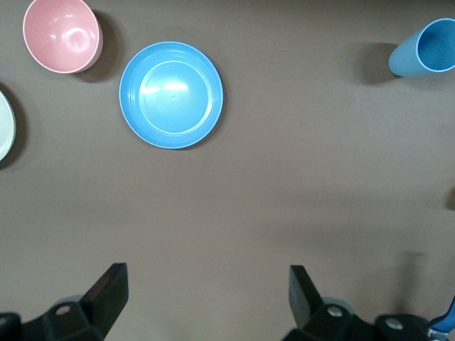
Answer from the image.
If the photo were rotated 180 degrees, which side would the pink bowl at pixel x=62, y=30 end up on, left or right? right
To look directly at the pink bowl at pixel x=62, y=30, should a person sharing the camera's viewpoint turn right or left? left
